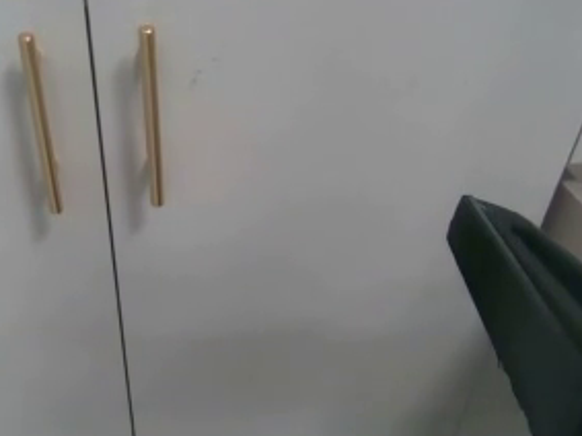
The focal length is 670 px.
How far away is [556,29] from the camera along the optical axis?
1.843 ft

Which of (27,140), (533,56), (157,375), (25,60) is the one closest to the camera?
(25,60)

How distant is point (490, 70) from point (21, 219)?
1.285 feet

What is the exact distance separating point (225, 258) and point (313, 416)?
11.36 inches

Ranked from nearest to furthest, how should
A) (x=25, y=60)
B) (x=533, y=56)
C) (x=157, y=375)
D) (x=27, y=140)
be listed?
(x=25, y=60), (x=27, y=140), (x=533, y=56), (x=157, y=375)

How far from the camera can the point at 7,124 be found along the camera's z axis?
0.475m

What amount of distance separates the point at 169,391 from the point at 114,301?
156 millimetres

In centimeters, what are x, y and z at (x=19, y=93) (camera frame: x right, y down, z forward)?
(-19.6, -9.1, 46.3)

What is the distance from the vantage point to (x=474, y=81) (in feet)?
1.874

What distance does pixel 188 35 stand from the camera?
0.477 metres

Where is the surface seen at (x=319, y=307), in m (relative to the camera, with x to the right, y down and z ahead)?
(0.025, 0.090, 0.690)

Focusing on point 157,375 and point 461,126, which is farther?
point 157,375

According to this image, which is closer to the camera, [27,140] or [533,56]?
[27,140]

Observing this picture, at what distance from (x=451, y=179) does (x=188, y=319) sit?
27.4 cm

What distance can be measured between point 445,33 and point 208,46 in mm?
177

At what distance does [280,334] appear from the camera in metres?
0.702

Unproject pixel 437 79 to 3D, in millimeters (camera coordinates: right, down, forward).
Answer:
(108, -107, 560)

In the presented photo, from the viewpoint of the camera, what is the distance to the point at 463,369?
2.685ft

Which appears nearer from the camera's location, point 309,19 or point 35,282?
point 309,19

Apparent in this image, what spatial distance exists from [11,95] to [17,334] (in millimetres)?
255

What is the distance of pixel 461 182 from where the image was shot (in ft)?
2.078

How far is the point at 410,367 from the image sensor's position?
2.595ft

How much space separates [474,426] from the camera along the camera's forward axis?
2.916ft
